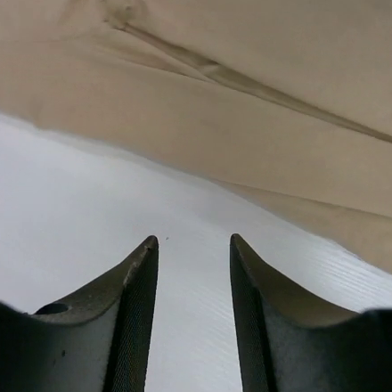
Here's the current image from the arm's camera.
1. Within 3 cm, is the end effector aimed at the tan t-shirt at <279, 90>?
No
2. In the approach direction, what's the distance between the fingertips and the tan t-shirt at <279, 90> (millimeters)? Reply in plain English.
The along-axis distance from the fingertips to the tan t-shirt at <279, 90> works out to 141 mm.
